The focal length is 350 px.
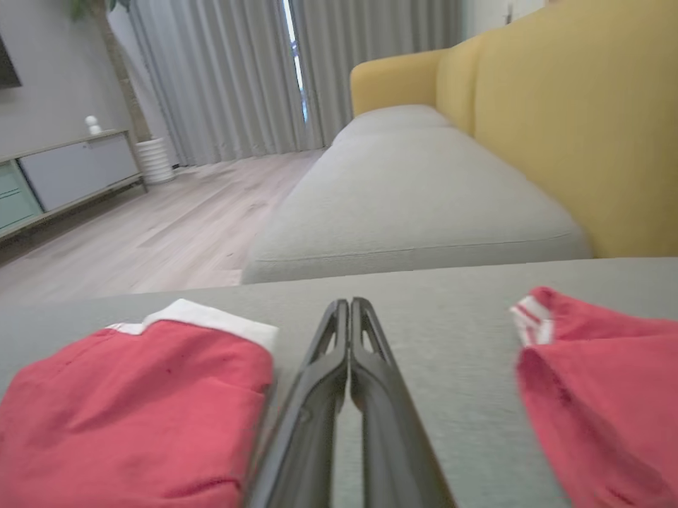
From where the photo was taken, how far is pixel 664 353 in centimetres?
16.9

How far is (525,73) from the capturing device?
2.718 feet

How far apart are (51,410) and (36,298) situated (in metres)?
1.582

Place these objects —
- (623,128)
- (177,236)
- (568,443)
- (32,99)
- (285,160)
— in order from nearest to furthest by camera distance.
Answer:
(568,443) → (623,128) → (177,236) → (32,99) → (285,160)

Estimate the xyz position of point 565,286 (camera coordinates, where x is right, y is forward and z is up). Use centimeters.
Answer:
(20.8, 31.1, -2.9)

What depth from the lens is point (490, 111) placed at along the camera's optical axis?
3.778 ft

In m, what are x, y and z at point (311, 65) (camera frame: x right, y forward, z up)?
(-0.246, 3.308, 1.720)

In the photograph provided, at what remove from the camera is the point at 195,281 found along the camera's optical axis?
128.8 centimetres

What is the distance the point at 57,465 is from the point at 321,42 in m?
3.645

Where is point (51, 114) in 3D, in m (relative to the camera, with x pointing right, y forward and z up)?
(-1.995, 2.458, 0.968)

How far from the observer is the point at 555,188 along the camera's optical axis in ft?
2.180

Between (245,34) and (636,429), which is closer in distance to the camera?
(636,429)

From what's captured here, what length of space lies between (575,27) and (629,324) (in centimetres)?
64.1

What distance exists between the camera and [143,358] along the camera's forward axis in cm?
21.0

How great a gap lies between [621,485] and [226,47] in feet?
12.956

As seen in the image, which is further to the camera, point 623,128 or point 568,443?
point 623,128

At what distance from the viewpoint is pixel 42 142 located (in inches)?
93.59

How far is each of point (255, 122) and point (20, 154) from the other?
2.050m

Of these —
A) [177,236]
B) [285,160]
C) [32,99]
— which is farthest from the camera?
[285,160]

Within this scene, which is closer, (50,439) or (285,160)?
(50,439)

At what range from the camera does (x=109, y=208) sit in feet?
8.536

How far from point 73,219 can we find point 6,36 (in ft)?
3.863

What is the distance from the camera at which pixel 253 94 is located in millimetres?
3481
